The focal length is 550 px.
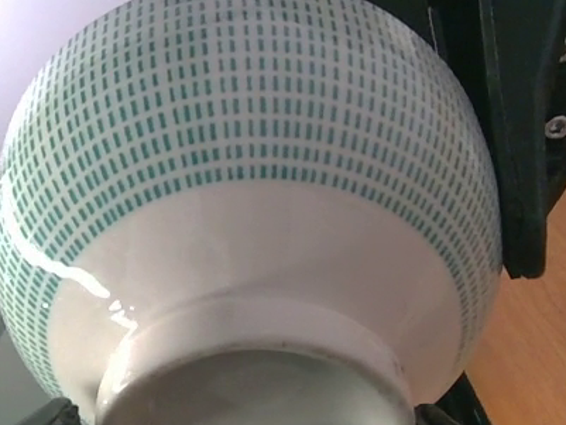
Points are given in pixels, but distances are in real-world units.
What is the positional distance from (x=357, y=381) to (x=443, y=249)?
1.14 inches

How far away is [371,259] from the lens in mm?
87

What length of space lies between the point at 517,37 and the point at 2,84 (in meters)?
0.676

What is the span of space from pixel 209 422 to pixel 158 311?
0.021m

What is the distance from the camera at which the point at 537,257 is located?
0.108 meters

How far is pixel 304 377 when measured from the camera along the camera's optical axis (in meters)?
0.081

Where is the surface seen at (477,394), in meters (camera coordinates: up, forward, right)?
(-0.170, 0.522, 0.180)

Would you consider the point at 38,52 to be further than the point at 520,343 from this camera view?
Yes

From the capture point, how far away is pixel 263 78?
8.3cm

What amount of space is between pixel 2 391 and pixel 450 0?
117.4 centimetres

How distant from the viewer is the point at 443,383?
0.108 m

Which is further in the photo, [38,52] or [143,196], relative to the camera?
[38,52]

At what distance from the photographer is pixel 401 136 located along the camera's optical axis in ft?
0.288

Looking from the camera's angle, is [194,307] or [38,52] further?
[38,52]

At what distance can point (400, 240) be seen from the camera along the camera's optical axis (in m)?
0.089

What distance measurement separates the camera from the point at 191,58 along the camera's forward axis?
0.085 meters

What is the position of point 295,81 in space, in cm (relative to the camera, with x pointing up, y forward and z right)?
(2.0, 8.4, 0.2)

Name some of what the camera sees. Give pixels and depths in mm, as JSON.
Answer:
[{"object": "bowl", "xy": [251, 177], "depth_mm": 80}]
